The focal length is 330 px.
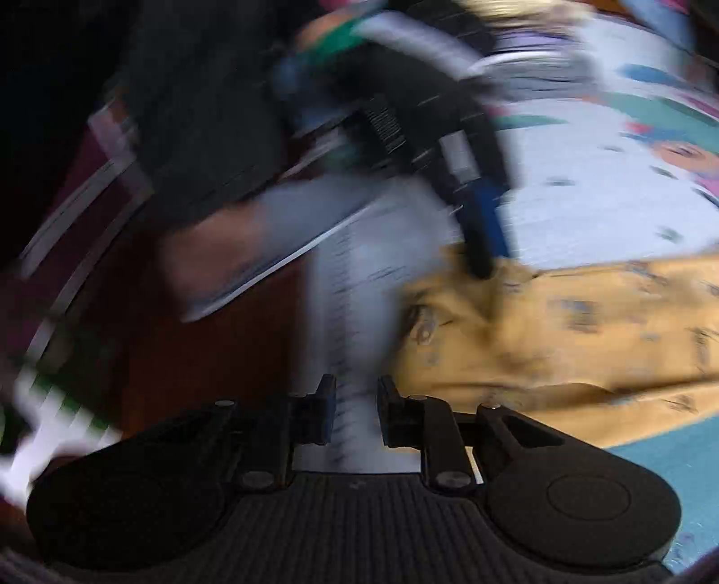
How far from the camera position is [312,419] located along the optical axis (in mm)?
101

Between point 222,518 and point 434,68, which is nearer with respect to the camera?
point 222,518

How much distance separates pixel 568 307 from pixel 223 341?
0.942 feet

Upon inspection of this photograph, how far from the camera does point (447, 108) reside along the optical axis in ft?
0.520

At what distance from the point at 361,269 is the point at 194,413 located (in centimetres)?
22.6

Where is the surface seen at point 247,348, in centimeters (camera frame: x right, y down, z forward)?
(-9.1, 3.9, 27.3)

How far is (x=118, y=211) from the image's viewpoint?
706 mm

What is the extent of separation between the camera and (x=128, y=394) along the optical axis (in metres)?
0.289

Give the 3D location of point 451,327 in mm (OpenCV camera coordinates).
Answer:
(56, 14, 187)

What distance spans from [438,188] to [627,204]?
0.827ft

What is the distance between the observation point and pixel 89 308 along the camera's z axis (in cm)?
47.8

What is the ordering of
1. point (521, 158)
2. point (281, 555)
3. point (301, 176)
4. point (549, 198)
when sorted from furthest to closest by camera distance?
point (301, 176) > point (521, 158) > point (549, 198) > point (281, 555)

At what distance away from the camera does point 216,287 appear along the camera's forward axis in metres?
0.317

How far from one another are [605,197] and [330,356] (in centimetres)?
31.7

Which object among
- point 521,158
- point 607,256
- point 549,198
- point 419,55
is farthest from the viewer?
point 521,158

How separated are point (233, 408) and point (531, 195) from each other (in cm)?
33.3

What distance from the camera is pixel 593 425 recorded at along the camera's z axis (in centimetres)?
14.3

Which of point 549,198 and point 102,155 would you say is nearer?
point 549,198

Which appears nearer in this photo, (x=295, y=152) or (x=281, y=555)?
(x=281, y=555)

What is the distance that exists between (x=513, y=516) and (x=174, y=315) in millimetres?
390

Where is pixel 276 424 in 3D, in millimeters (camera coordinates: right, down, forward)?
(-20, 31, 79)

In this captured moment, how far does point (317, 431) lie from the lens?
100 millimetres

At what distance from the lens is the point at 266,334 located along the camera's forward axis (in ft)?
0.913
